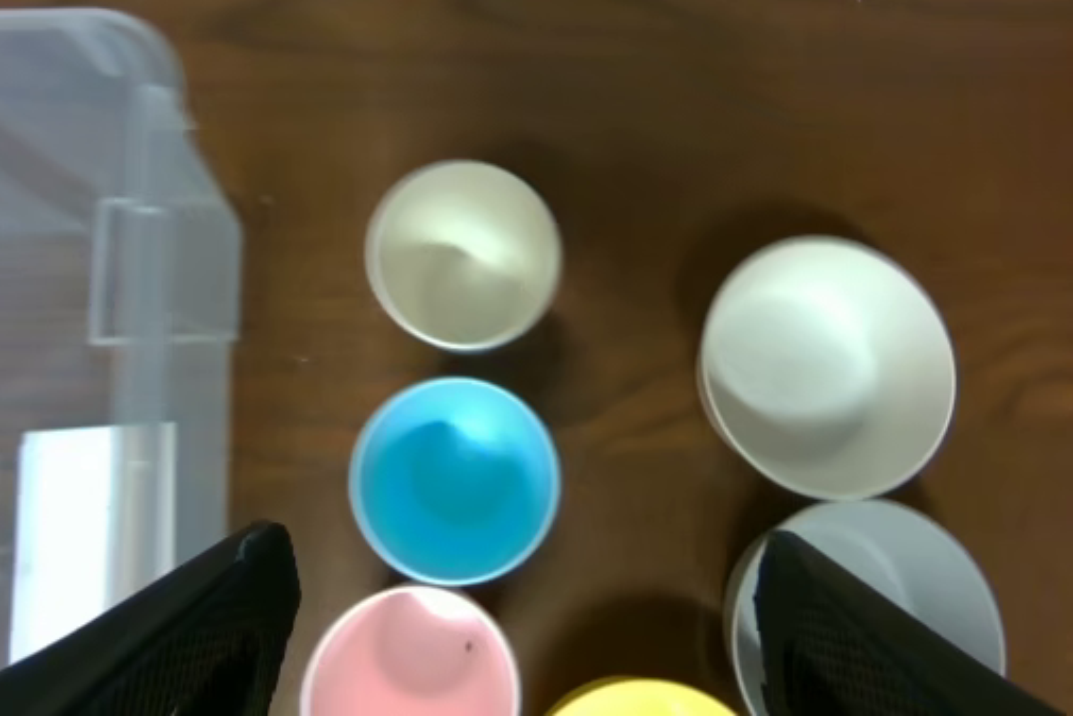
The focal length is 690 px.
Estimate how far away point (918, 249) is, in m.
0.371
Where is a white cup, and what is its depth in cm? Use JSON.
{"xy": [464, 236], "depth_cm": 33.2}
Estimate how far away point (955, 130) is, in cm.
38.5
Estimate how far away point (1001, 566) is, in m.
0.341
